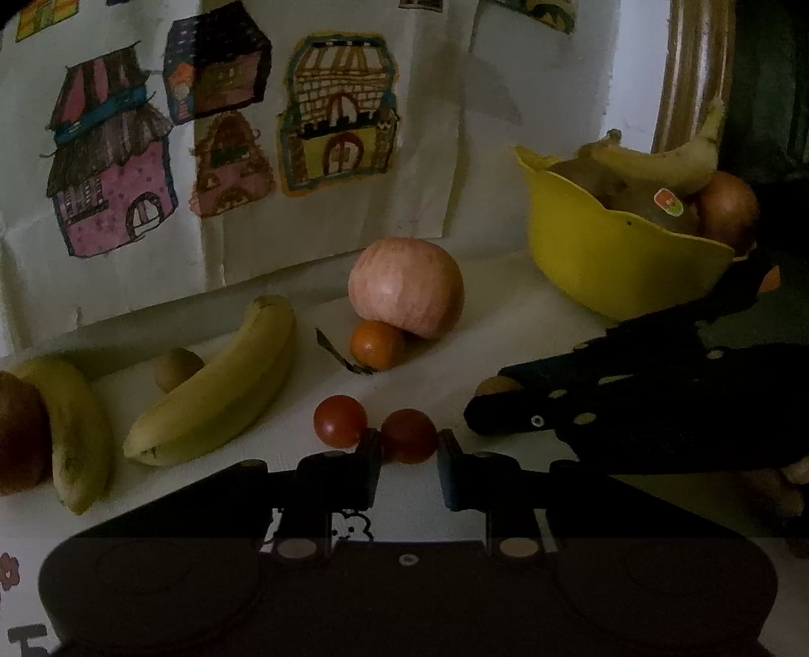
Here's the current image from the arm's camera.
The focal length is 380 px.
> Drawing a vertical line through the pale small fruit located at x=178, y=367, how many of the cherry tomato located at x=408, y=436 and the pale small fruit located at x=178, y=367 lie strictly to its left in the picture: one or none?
none
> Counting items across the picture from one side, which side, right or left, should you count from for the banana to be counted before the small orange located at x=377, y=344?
left
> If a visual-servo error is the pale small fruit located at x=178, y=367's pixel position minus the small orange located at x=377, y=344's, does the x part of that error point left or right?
left
